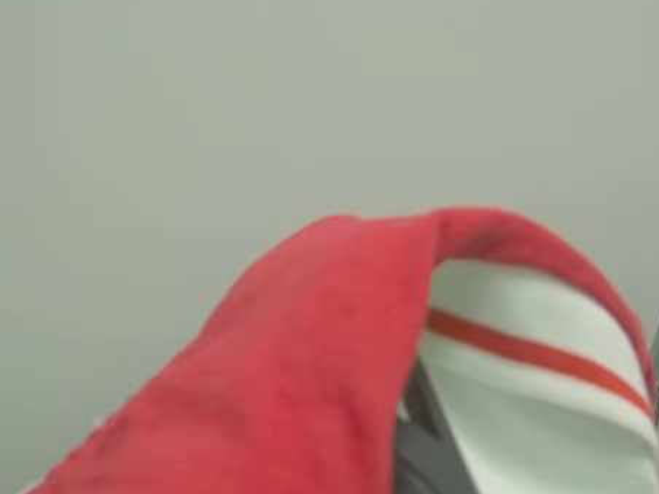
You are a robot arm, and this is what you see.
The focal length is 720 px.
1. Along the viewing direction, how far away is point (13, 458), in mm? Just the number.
607
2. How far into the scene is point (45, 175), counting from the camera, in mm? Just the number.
544
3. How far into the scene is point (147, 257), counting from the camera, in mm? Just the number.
613
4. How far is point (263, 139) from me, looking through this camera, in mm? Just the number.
638
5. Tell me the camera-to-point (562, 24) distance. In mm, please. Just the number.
797
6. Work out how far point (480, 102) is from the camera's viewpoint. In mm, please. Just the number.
770
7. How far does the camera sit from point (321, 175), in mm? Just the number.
686
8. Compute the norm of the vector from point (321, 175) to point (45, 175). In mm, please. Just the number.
249
